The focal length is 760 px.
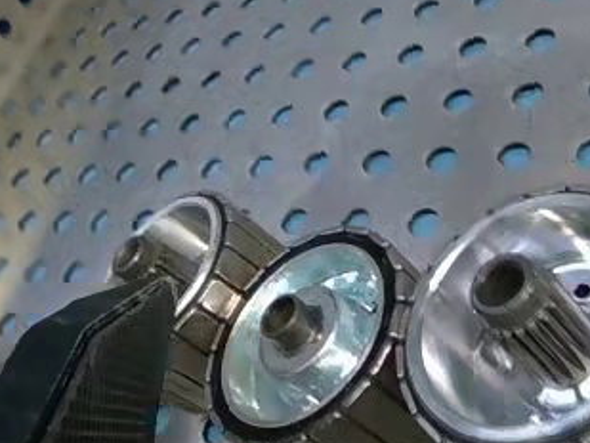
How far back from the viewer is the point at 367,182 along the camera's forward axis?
16.2 cm

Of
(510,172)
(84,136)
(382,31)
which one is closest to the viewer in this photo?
(510,172)

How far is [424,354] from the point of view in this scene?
0.325 feet

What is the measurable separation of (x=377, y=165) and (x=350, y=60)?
3.7cm

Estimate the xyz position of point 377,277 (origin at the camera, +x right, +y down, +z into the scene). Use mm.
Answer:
(13, 9, 119)

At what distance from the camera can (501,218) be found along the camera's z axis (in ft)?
0.338

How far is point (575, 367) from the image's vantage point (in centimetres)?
8.4

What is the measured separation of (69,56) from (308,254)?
0.169m

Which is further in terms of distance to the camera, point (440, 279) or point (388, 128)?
point (388, 128)

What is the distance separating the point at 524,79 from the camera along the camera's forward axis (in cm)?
15.4

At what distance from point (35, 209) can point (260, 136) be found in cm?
7.7

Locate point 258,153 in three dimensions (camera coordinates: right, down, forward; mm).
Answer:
(-9, -16, 185)

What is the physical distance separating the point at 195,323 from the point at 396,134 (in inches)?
2.46

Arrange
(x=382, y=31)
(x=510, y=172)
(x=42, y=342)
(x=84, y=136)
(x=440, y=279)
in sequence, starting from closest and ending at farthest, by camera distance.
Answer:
(x=42, y=342) < (x=440, y=279) < (x=510, y=172) < (x=382, y=31) < (x=84, y=136)

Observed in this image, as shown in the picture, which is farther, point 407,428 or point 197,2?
point 197,2

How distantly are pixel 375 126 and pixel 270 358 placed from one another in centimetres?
7.0

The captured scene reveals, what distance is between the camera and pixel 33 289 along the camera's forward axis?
0.664 ft

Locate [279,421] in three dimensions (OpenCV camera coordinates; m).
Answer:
(-0.002, 0.029, 0.111)

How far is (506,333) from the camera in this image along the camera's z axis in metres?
0.087

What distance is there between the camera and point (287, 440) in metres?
0.107

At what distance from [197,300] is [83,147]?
0.111 m

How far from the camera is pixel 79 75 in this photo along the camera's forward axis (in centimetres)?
25.4

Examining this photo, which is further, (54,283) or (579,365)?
(54,283)
